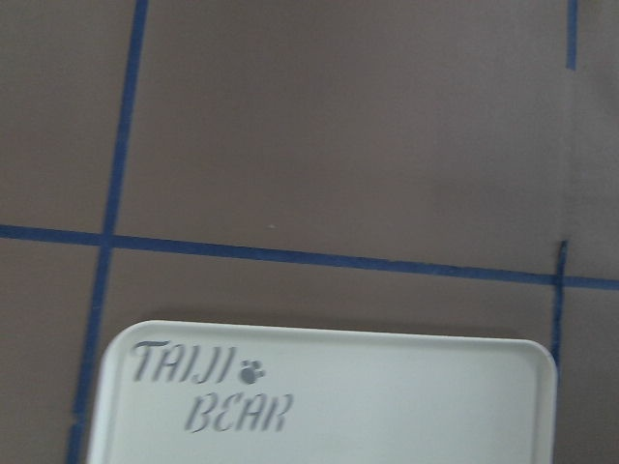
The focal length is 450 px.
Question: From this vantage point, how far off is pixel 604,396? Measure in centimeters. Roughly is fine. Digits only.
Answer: 42

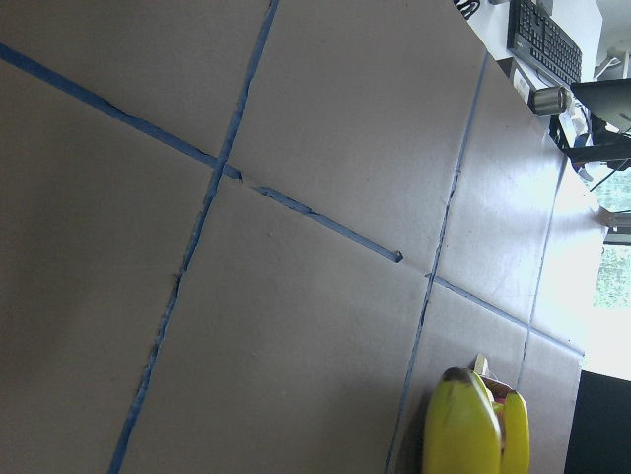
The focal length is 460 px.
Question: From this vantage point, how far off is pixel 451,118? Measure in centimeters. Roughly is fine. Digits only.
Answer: 71

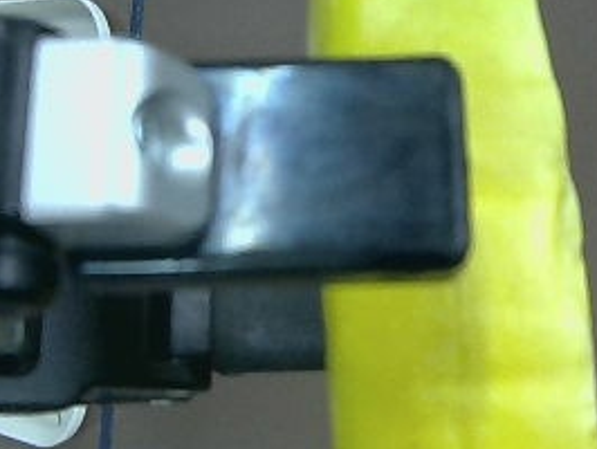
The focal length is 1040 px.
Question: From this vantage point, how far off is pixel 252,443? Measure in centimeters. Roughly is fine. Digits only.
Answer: 54

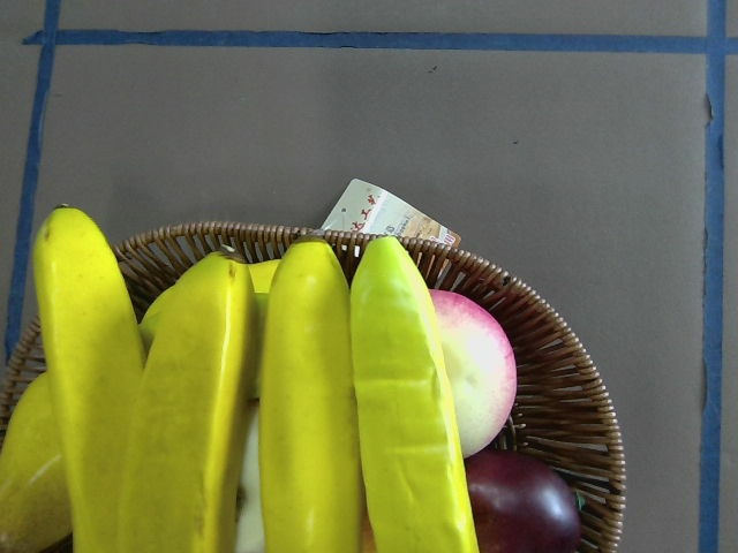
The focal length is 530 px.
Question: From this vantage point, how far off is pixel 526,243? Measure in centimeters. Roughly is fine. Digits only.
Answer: 30

